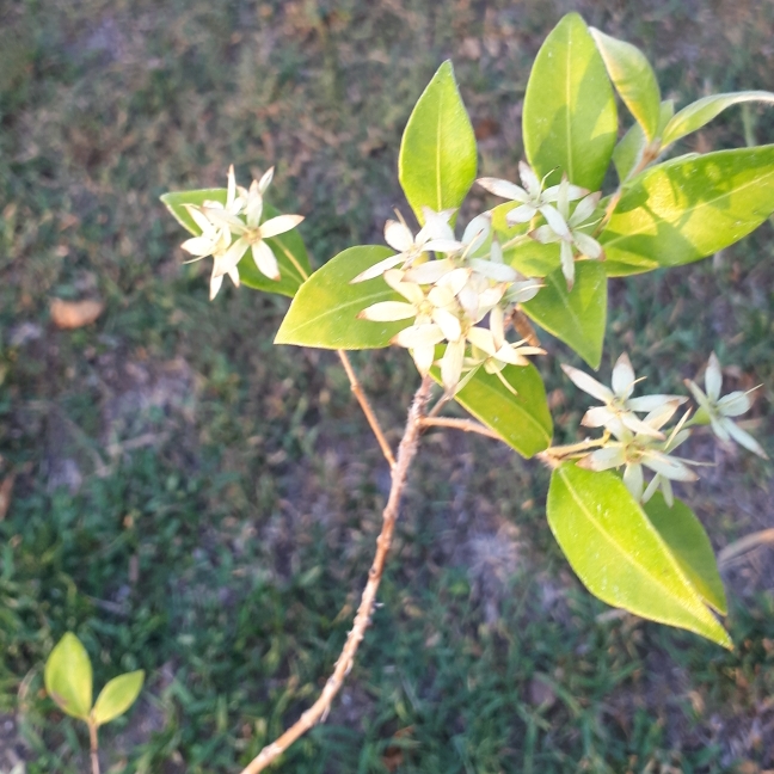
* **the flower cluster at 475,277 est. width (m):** 0.05
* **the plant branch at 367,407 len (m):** 0.03
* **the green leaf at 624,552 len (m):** 0.05
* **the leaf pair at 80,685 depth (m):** 0.39
